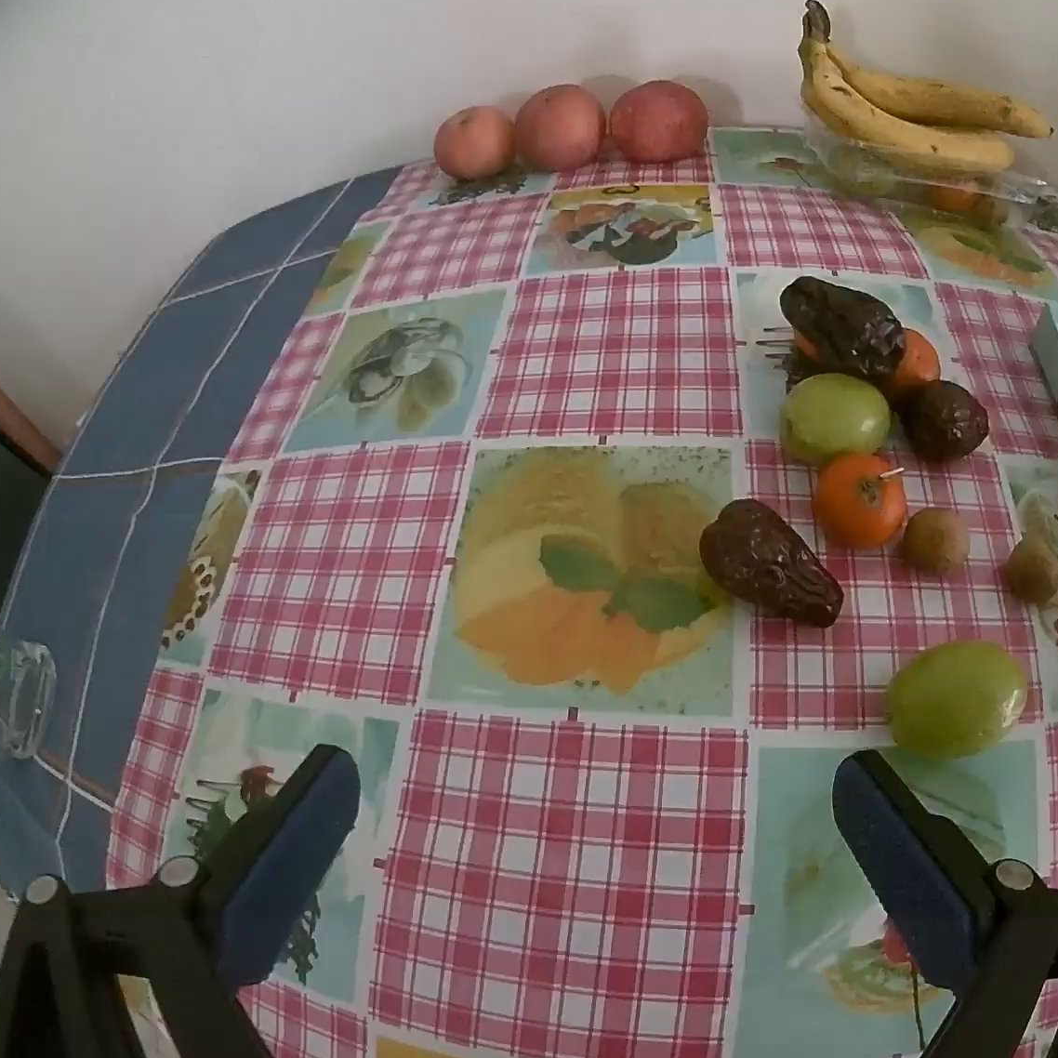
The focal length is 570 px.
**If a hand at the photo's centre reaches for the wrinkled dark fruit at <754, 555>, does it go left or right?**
right

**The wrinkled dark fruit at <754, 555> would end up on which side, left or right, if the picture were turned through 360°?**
right

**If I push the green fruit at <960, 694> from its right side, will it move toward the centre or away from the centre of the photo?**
toward the centre

